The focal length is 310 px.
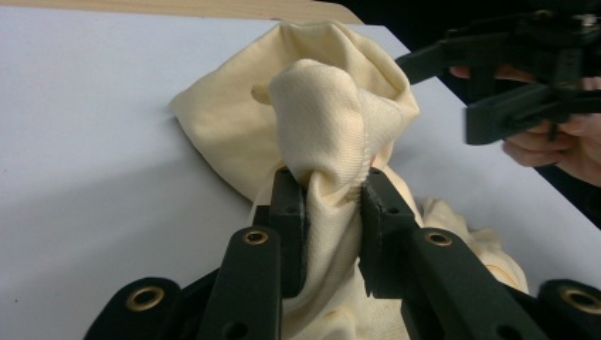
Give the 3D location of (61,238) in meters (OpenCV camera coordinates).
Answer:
(-0.116, 0.033, 0.147)

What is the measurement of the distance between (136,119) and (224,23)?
0.174m

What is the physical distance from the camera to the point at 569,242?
402 mm

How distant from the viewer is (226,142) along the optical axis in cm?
19.4

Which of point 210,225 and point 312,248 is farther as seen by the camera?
point 210,225

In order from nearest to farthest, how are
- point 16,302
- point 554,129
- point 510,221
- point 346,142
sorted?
point 346,142, point 16,302, point 554,129, point 510,221

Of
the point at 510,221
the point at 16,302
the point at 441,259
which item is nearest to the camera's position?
the point at 441,259

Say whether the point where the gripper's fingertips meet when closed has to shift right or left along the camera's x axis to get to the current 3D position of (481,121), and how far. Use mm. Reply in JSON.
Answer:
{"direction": "right", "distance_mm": 97}

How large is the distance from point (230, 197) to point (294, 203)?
0.127 meters

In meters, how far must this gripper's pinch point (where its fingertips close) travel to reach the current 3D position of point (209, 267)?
0.096

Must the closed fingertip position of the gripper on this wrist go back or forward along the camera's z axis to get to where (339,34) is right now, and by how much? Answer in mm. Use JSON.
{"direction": "forward", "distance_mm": 35}

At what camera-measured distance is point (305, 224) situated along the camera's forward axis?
8.8 cm

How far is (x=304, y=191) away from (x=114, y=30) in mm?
240

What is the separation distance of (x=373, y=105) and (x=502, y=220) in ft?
1.138

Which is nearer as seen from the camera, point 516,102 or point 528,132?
point 516,102

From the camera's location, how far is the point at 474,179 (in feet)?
1.254

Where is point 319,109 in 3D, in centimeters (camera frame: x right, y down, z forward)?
(0.5, -1.7, 8.5)

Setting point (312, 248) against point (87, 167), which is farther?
point (87, 167)

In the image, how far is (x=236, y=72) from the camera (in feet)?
0.596

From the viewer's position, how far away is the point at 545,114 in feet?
0.589

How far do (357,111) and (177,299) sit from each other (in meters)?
0.064

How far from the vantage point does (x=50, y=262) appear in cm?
14.0

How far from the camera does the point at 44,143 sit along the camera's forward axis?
169 millimetres

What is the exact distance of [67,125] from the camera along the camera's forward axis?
181 mm

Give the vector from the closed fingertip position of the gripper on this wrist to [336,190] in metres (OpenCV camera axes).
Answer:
(0.001, -0.001, -0.022)

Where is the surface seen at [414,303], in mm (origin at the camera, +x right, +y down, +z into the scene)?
(25, 30, 68)

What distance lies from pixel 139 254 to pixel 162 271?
0.048ft
